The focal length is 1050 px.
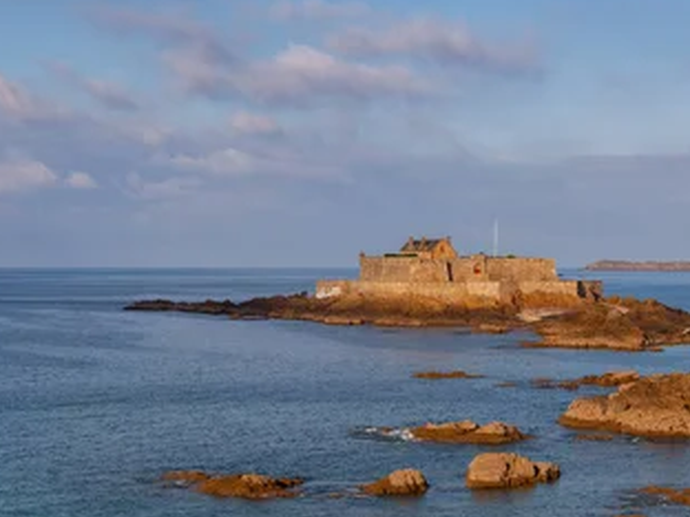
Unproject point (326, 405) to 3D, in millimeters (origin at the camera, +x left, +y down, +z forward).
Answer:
(1230, 9706, 68724)

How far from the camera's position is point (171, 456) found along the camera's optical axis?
51103mm

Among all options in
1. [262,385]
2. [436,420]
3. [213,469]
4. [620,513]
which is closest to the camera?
[620,513]

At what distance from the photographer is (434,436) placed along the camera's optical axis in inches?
2167

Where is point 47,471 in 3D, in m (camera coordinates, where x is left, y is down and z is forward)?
(13.42, 9.66, 47.22)

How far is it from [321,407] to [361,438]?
12.4 m

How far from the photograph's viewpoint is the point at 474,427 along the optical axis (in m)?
55.7

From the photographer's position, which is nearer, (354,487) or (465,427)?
(354,487)

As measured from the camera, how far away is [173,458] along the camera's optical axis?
50.5 meters

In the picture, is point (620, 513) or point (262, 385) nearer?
point (620, 513)

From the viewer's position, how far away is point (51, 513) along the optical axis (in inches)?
1539

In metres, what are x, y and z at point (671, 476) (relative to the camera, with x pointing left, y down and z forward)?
(-14.54, 9.73, 46.32)

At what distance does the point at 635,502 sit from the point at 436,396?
32.8 metres

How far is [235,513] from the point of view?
39176 millimetres

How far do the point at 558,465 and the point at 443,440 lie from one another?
25.2 feet

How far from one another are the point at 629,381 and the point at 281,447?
31.3 metres

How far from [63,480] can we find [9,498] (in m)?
3.50

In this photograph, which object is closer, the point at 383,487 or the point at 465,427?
the point at 383,487

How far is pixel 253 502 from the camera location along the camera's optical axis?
134 feet

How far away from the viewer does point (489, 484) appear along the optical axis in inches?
1711

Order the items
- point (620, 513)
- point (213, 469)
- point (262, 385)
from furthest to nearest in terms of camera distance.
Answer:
point (262, 385), point (213, 469), point (620, 513)

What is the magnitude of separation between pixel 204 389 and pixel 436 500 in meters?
37.9

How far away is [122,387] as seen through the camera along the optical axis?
78.8 metres
